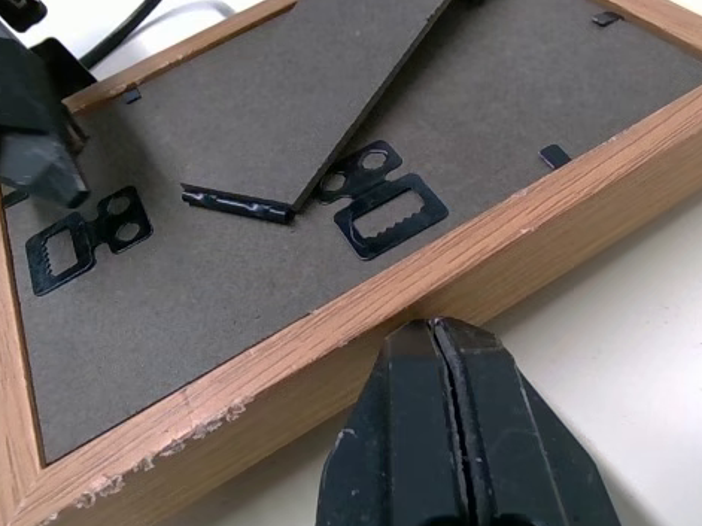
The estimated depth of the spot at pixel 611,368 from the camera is 11.7 cm.
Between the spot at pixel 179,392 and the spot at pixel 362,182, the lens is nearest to the spot at pixel 179,392.
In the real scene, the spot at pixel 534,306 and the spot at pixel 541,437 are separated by 6.5 cm, point to point.
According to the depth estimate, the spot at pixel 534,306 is 12.6 cm from the camera.
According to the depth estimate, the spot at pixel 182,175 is 14.3 cm from the camera.
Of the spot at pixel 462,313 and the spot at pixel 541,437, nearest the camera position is the spot at pixel 541,437.
